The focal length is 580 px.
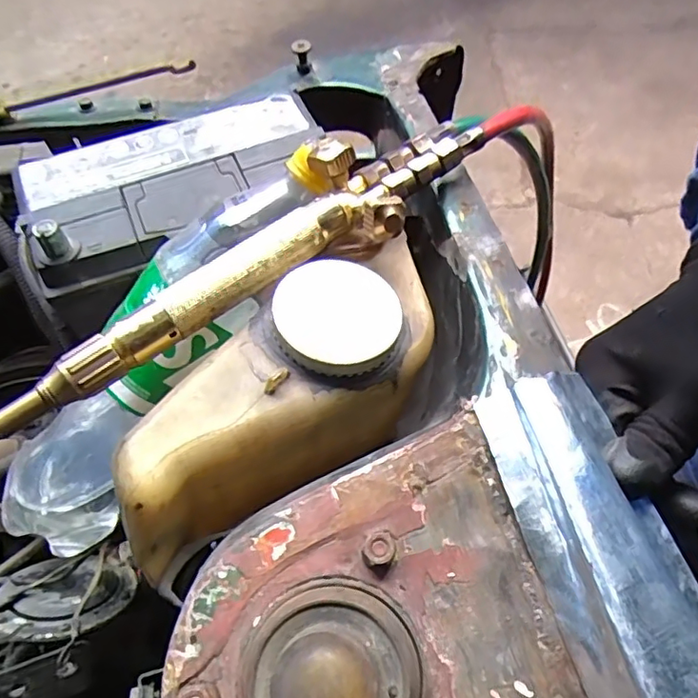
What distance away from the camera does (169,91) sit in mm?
2481

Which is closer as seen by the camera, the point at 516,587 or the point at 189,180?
the point at 516,587

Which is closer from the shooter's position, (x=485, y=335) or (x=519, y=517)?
(x=519, y=517)

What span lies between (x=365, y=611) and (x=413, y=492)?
0.202ft

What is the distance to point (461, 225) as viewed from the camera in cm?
36.5

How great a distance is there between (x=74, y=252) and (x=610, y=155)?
2261 mm

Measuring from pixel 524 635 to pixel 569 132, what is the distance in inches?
91.25

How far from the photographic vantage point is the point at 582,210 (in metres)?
1.97

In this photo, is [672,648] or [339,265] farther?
[339,265]

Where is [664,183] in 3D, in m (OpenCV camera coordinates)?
(1.157, -0.605, 2.114)

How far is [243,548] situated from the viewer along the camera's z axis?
10.31 inches

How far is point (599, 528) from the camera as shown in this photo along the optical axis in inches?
9.48

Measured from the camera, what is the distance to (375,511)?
0.877ft

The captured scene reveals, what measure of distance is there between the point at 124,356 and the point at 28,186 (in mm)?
218

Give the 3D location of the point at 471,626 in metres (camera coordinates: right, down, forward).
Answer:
(0.054, 0.122, 0.246)

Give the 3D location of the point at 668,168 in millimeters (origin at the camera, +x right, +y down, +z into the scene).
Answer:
(1193, -673, 2157)

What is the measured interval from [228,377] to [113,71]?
2496 millimetres

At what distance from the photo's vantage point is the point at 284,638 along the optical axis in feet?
0.75

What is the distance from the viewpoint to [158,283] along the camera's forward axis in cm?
36.3

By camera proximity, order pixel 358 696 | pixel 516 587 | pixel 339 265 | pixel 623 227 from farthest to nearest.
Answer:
1. pixel 623 227
2. pixel 339 265
3. pixel 516 587
4. pixel 358 696

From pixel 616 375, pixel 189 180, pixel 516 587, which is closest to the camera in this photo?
pixel 516 587

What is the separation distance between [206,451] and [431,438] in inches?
4.37

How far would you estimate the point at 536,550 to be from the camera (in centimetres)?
25.4
